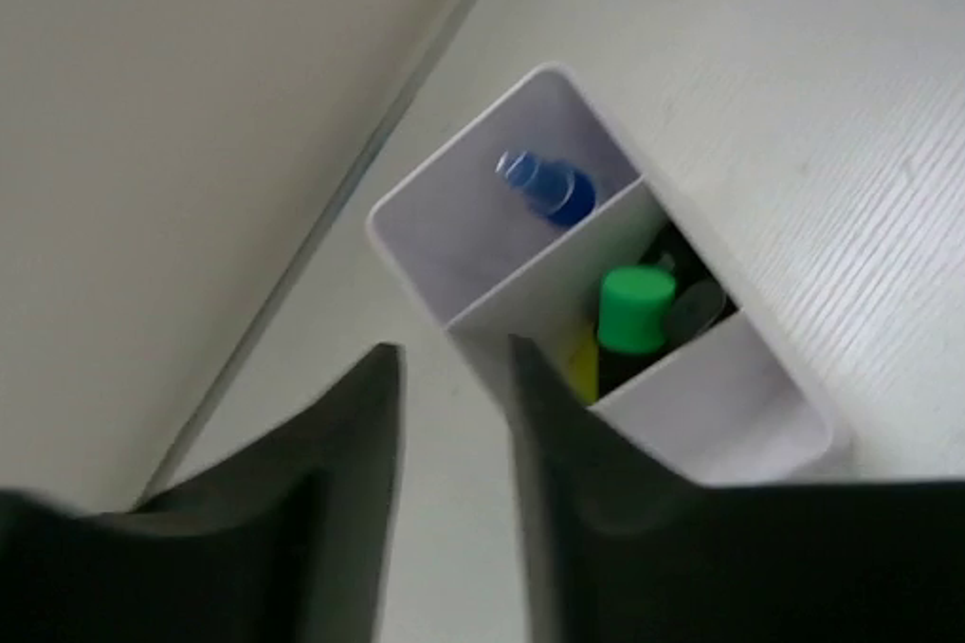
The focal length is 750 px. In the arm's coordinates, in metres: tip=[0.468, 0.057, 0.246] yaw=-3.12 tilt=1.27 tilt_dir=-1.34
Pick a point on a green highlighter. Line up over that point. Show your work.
Green highlighter: at (636, 293)
Where the gripper would land: (753, 440)
Offset right in the image ≈ -0.008 m
Offset up in the image ≈ 0.043 m
Image right, in the arm's axes = (cos(yaw), sin(yaw)) = (cos(-3.12), sin(-3.12)) = (-1.000, -0.022)
Image up, in the arm's axes = (-sin(yaw), cos(yaw)) = (0.022, -1.000)
Move = offset right * image right + offset up * image up = -0.008 * (-1.000, -0.022) + 0.043 * (0.022, -1.000) = (0.009, -0.043) m
New position = tip + move = (0.468, 0.057) + (0.009, -0.043) = (0.477, 0.014) m
Distance to move = sqrt(0.009^2 + (-0.043)^2) = 0.044 m
Lined up to begin with (within 0.02 m)? 0.044 >= 0.02, so no
